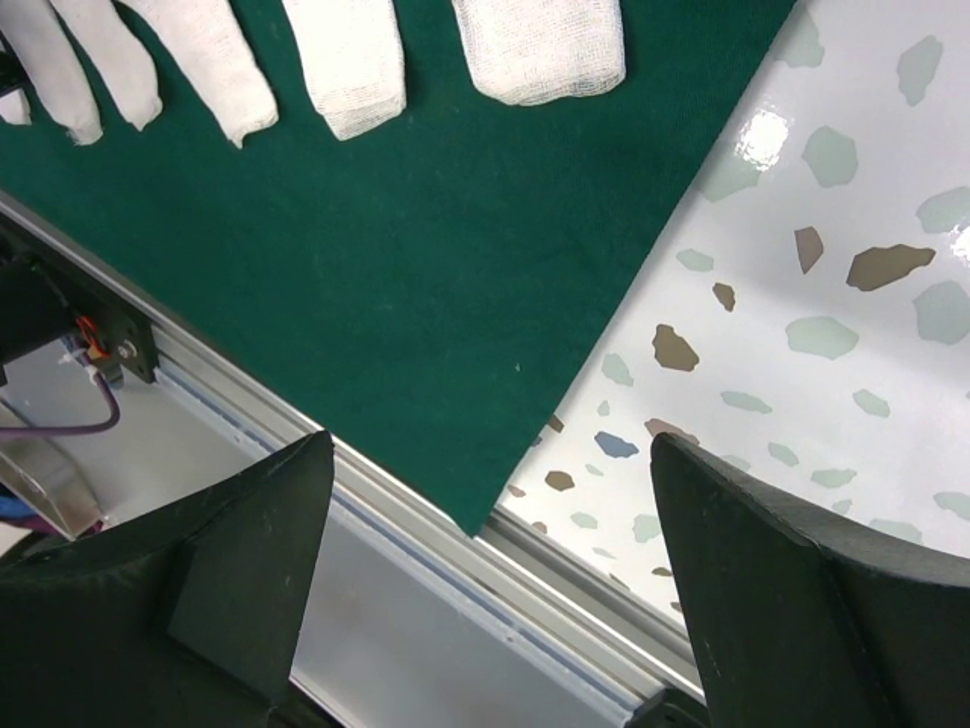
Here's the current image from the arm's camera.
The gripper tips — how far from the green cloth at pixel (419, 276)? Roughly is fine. about 12cm
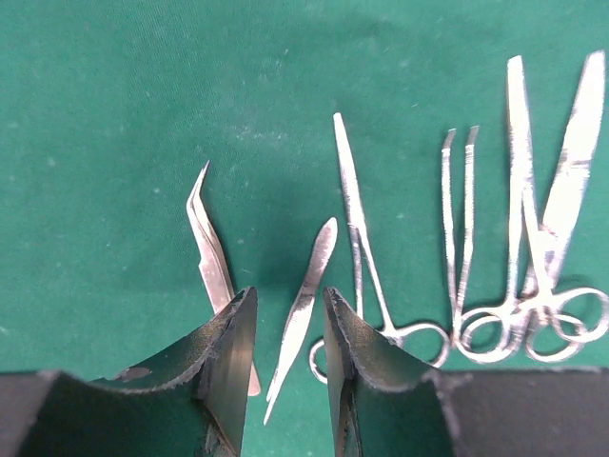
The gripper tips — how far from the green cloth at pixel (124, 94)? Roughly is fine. about 9cm
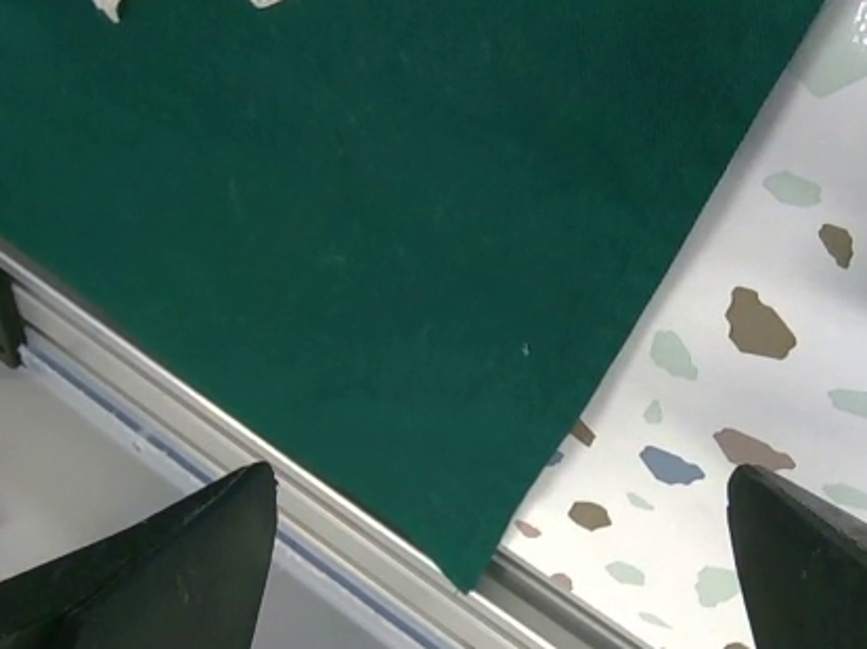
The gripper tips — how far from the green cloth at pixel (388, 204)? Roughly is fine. about 11cm
